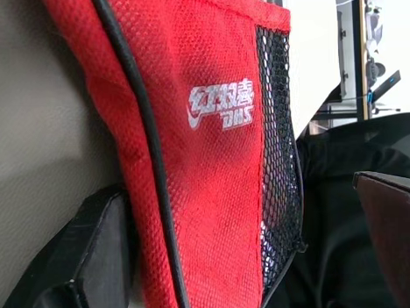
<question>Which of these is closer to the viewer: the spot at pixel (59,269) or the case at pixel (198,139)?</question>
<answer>the spot at pixel (59,269)</answer>
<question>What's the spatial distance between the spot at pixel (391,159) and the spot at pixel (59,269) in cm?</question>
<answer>approx 89.9 cm</answer>
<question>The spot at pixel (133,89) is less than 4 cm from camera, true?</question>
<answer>no</answer>
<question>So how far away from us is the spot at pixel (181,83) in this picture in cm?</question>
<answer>Looks like 9.7 cm.</answer>
